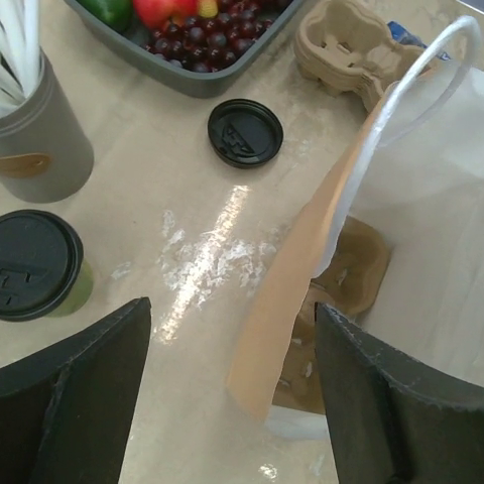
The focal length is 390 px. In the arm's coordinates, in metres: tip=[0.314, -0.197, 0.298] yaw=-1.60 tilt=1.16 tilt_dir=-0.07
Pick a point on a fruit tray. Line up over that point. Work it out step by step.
Fruit tray: pixel (128, 44)
Where the gripper would land: (218, 352)
Gap right in the image ~ -0.110 m
Gap up in the image ~ 0.326 m
Image right, in the arm's axes = (cos(yaw), sin(yaw)) = (cos(-1.60), sin(-1.60)) = (-0.029, -1.000)
Image up, in the arm's axes = (-sin(yaw), cos(yaw)) = (1.000, -0.029)
Move = gap right * image right + gap up * image up = -0.110 * (-0.029, -1.000) + 0.326 * (1.000, -0.029) = (0.329, 0.101) m
Target = tip + move = (0.314, -0.197) + (0.329, 0.101) = (0.643, -0.096) m
Distance to move = sqrt(0.329**2 + 0.101**2) = 0.344 m
Already lined up (within 0.02 m)? 0.344 >= 0.02, so no
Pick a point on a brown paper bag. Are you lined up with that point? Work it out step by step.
Brown paper bag: pixel (464, 197)
Where the gripper would land: (218, 352)
Gap right in the image ~ 0.187 m
Gap up in the image ~ 0.108 m
Image right, in the arm's axes = (cos(yaw), sin(yaw)) = (cos(-1.60), sin(-1.60)) = (-0.029, -1.000)
Image up, in the arm's axes = (-sin(yaw), cos(yaw)) = (1.000, -0.029)
Move = gap right * image right + gap up * image up = 0.187 * (-0.029, -1.000) + 0.108 * (1.000, -0.029) = (0.103, -0.190) m
Target = tip + move = (0.314, -0.197) + (0.103, -0.190) = (0.417, -0.387) m
Distance to move = sqrt(0.103**2 + (-0.190)**2) = 0.216 m
Lined up (within 0.02 m)? 0.216 >= 0.02, so no
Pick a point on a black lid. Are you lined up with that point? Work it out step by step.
Black lid: pixel (20, 264)
Where the gripper would land: (218, 352)
Gap right in the image ~ -0.157 m
Gap up in the image ~ 0.057 m
Image right, in the arm's axes = (cos(yaw), sin(yaw)) = (cos(-1.60), sin(-1.60)) = (-0.029, -1.000)
Image up, in the arm's axes = (-sin(yaw), cos(yaw)) = (1.000, -0.029)
Move = gap right * image right + gap up * image up = -0.157 * (-0.029, -1.000) + 0.057 * (1.000, -0.029) = (0.062, 0.155) m
Target = tip + move = (0.314, -0.197) + (0.062, 0.155) = (0.376, -0.042) m
Distance to move = sqrt(0.062**2 + 0.155**2) = 0.167 m
Lined up (within 0.02 m)? 0.167 >= 0.02, so no
